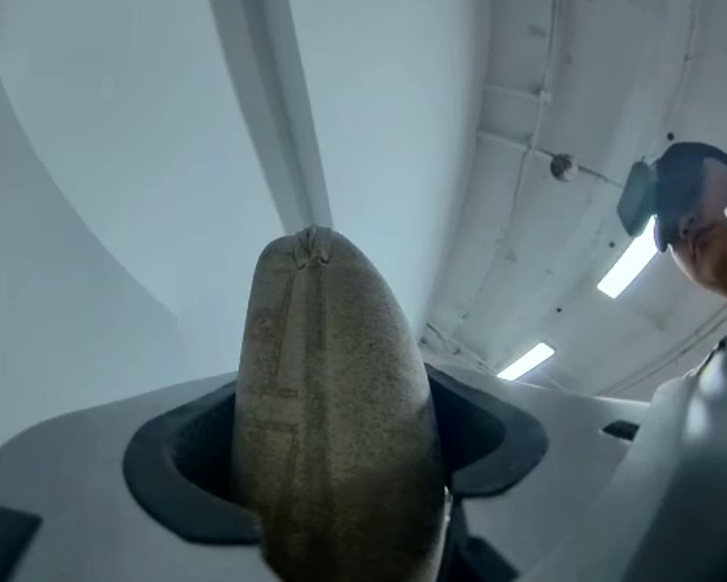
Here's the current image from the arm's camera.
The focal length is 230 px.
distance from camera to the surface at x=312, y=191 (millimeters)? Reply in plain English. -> The depth of the surface at x=312, y=191 is 955 millimeters.
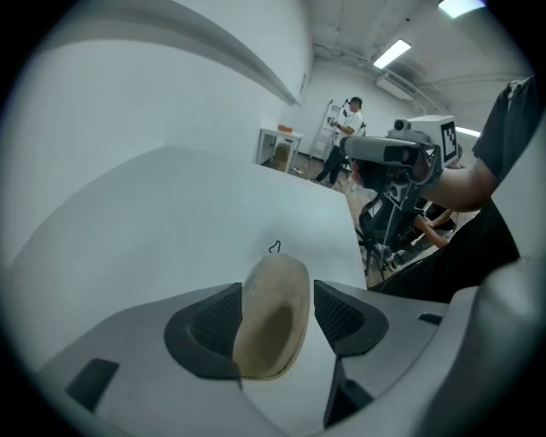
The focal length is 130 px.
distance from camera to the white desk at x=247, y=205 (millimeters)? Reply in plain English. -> The depth of the white desk at x=247, y=205 is 355 millimeters.
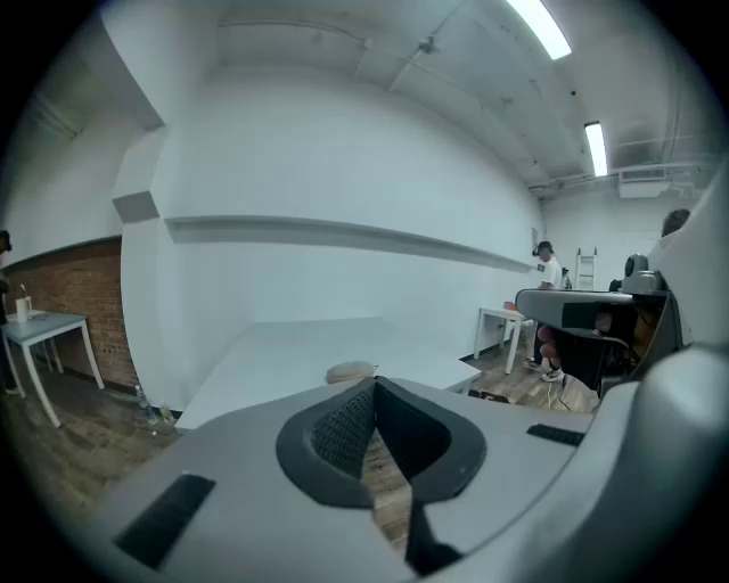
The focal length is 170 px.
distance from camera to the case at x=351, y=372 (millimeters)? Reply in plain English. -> The depth of the case at x=351, y=372 is 616 millimeters.
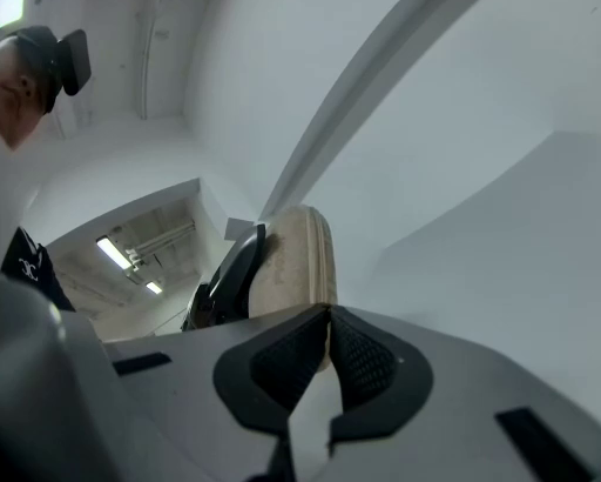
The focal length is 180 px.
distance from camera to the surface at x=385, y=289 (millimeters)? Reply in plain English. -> The depth of the surface at x=385, y=289 is 669 millimeters.
